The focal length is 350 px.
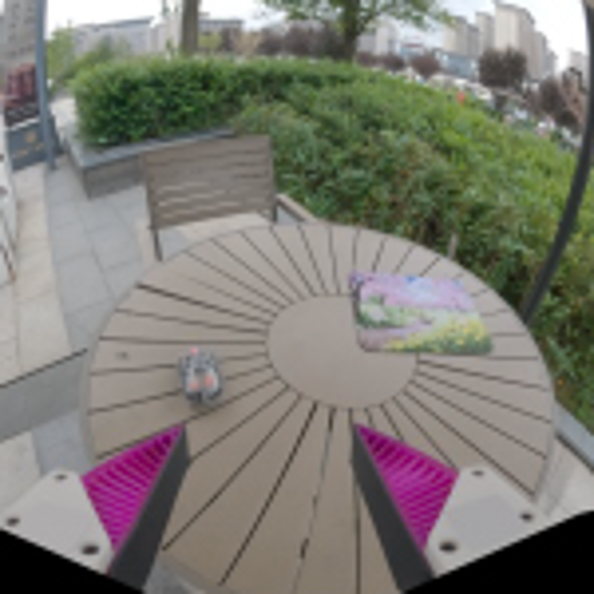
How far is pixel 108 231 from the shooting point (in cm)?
232.8

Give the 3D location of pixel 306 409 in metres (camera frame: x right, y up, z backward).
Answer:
(0.015, -0.156, -0.464)

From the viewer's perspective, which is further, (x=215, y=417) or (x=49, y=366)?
(x=49, y=366)

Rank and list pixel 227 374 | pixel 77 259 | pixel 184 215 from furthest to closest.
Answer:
pixel 77 259 → pixel 184 215 → pixel 227 374

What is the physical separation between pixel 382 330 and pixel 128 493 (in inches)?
21.33

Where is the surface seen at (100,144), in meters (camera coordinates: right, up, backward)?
(-1.961, 1.566, -2.855)

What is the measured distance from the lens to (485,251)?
5.563 feet

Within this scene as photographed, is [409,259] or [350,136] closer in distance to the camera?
[409,259]

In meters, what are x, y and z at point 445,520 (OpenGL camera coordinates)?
(0.043, -0.062, -0.075)

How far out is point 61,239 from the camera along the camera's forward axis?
221.8 cm

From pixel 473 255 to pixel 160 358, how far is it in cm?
178.8

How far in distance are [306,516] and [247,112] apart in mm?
3192

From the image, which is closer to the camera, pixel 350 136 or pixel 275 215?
pixel 275 215

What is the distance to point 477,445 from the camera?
0.42 m

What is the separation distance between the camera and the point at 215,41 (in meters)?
4.32

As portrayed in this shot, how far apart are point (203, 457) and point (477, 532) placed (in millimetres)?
385

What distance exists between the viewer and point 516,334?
610 mm

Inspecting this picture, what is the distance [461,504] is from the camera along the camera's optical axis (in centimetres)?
8.0

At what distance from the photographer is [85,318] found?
1.63 metres

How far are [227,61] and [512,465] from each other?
159.93 inches

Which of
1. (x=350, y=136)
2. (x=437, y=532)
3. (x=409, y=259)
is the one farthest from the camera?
(x=350, y=136)

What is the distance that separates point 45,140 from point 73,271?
9.847 ft

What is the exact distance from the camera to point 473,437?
0.43 metres
